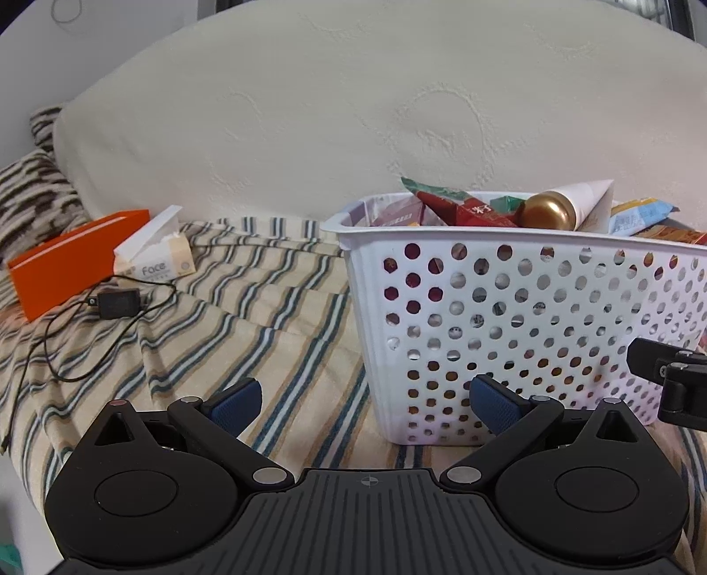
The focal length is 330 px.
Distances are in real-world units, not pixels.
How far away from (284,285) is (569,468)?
0.422 meters

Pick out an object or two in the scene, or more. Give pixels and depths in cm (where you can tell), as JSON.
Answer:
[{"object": "Face tissue pack", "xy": [155, 258], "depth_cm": 45.3}, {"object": "orange box", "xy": [74, 261]}, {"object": "big cream pillow", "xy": [354, 110], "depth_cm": 45.5}, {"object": "white perforated basket", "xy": [508, 318], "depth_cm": 17.1}, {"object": "gold cap", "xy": [548, 212], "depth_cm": 19.3}]

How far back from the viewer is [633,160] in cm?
34.4

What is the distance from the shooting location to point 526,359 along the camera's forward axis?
18.2 centimetres

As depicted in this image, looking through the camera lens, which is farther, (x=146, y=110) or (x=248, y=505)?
(x=146, y=110)

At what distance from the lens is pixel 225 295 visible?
1.404 ft

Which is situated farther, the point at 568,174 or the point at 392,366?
the point at 568,174

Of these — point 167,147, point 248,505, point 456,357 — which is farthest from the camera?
point 167,147

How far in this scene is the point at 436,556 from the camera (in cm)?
4.0

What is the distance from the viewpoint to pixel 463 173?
44.9 centimetres

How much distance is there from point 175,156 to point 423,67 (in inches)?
20.70

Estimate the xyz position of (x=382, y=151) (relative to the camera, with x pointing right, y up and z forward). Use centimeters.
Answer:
(2.1, 23.2, 47.1)

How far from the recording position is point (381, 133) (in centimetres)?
46.0

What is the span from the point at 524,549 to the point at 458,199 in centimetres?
24.8

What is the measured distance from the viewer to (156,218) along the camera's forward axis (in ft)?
1.582

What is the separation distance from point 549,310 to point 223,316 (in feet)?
1.186

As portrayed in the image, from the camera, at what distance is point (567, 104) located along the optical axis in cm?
35.3

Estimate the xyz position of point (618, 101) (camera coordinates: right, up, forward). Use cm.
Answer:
(37.6, 30.3, 31.8)
